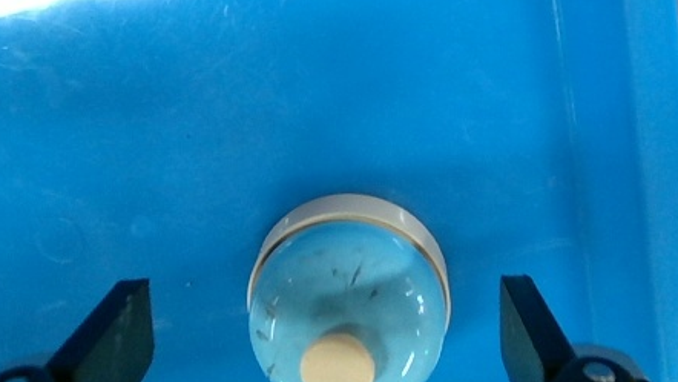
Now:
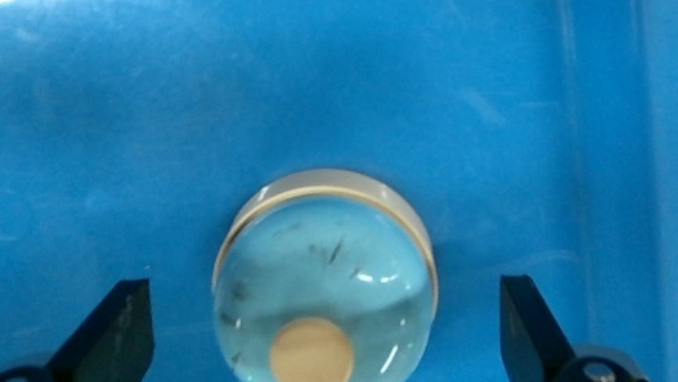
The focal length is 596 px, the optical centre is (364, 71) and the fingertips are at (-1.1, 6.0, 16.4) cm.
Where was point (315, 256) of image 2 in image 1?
[337, 279]
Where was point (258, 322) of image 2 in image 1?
[288, 337]
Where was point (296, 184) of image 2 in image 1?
[319, 210]
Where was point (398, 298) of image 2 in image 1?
[412, 312]
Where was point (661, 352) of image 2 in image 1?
[656, 349]
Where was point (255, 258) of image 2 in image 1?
[284, 280]
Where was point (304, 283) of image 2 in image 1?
[328, 302]
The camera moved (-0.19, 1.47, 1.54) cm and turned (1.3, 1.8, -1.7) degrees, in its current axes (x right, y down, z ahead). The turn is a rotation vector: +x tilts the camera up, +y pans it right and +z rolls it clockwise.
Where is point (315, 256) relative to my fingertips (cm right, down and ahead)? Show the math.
Match in image 1: (337, 279)
Lens distortion: small
Without the rotation = (337, 279) rotated by (-1.3, -1.8, 1.7) degrees = (311, 294)
Parallax in y = 294 - 256 = 38 px
Pixels from centre = 294 - 71 = 223 px
Depth = (focal length * move down - pixels from centre * move ahead) / parallax = (596 * 1.47 - 223 * 1.54) / 38 = (876.12 - 343.42) / 38 = 532.7 / 38 = 14.0 cm
Right of the camera = (x - centre x) * depth / focal length = (315 - 364) * 14.0 / 596 = -1.2 cm
Down from the camera = (y - centre y) * depth / focal length = (256 - 71) * 14.0 / 596 = 4.3 cm
Offset = (right, down, depth) - fingertips = (-1.2, 4.3, 14.0) - (-1.1, 6.0, 16.4) = (-0.1, -1.7, -2.4) cm
Between the fingers? no
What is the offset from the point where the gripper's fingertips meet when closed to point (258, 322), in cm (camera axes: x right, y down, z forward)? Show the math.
Match in image 1: (288, 337)
Lens distortion: small
Without the rotation = (288, 337) rotated by (-1.3, -1.8, 1.7) degrees = (260, 352)
Parallax in y = 352 - 322 = 30 px
Pixels from centre = 352 - 71 = 281 px
Depth = (focal length * move down - pixels from centre * move ahead) / parallax = (596 * 1.47 - 281 * 1.54) / 30 = (876.12 - 432.74) / 30 = 443.38 / 30 = 14.8 cm
Right of the camera = (x - centre x) * depth / focal length = (258 - 364) * 14.8 / 596 = -2.6 cm
Down from the camera = (y - centre y) * depth / focal length = (322 - 71) * 14.8 / 596 = 6.2 cm
Offset = (right, down, depth) - fingertips = (-2.6, 6.2, 14.8) - (-1.1, 6.0, 16.4) = (-1.5, 0.2, -1.6) cm
Between the fingers? yes
